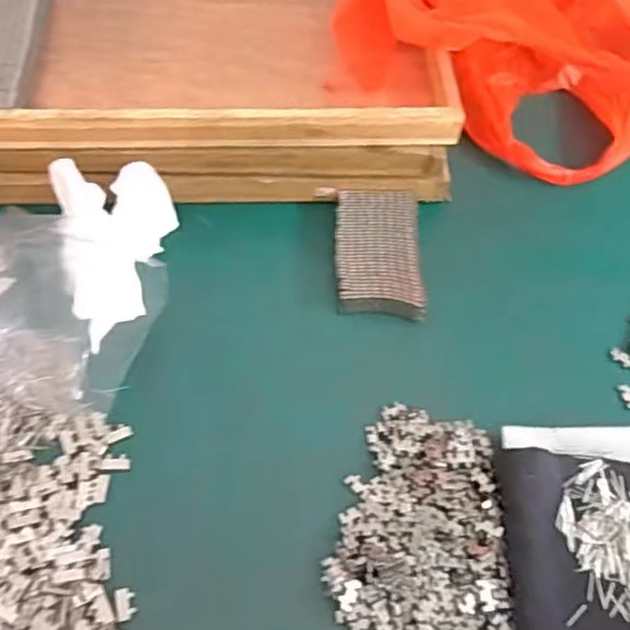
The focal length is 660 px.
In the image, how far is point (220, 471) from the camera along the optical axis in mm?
428

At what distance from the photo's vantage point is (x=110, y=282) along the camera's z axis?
482 millimetres

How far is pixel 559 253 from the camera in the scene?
55.2 cm

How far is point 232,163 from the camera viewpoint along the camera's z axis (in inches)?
20.11

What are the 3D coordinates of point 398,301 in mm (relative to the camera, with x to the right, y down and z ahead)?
(62, -10, 491)

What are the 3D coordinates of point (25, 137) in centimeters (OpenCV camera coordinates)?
(-20.5, -12.6, 47.6)

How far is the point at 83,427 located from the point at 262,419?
0.117 meters

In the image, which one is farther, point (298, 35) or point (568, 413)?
point (298, 35)

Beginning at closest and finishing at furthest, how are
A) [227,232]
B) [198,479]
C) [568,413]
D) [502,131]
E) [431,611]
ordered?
[431,611] < [198,479] < [568,413] < [227,232] < [502,131]

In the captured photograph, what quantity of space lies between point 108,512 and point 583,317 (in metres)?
0.374

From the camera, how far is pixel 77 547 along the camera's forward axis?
0.389 m

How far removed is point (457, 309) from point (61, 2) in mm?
416

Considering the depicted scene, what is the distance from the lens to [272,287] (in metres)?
0.500

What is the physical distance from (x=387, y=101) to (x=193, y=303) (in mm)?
226

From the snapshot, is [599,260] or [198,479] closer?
[198,479]

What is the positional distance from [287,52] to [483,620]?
448 mm

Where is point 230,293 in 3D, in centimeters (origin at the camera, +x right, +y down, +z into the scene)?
(-6.2, -1.5, 49.1)

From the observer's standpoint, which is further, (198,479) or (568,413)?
(568,413)

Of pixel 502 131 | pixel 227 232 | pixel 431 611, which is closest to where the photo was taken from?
pixel 431 611

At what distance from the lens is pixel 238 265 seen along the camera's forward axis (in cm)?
50.6

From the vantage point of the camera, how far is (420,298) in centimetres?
49.0

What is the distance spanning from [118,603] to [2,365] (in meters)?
0.176

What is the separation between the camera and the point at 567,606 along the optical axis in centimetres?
38.4
